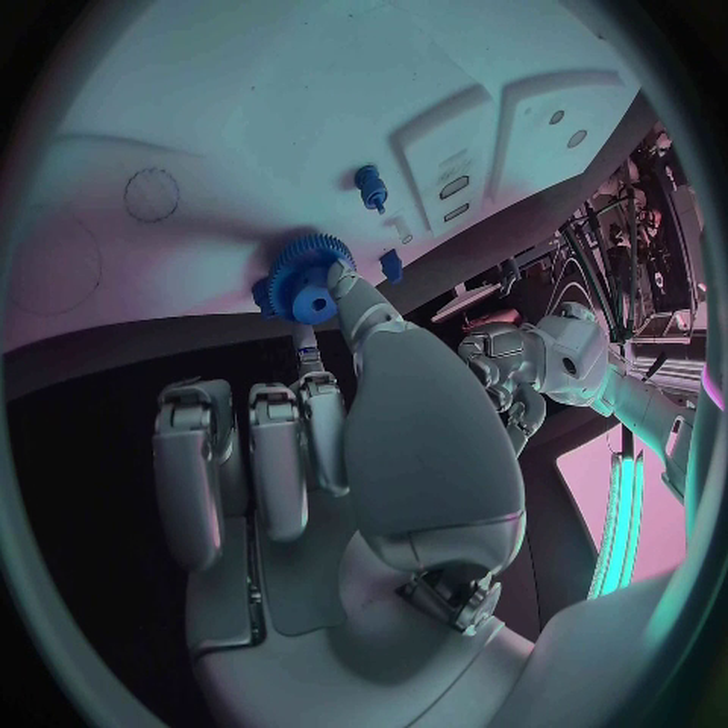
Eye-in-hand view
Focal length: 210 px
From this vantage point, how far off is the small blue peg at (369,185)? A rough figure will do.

0.09 meters.

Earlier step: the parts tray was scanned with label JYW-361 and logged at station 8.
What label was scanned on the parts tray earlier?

The parts tray's label was JYW-361.

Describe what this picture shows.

A robotic hand pinches a blue toothed gear at the edge of a pale surface with other small blue parts on it, while another robotic hand is visible to the right.

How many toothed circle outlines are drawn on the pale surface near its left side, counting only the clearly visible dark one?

There is one clearly visible dark toothed circle.

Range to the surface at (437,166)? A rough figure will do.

0.09 meters.

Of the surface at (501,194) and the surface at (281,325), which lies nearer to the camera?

The surface at (501,194).

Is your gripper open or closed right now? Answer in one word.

Closed

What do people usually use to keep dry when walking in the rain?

An umbrella or raincoat

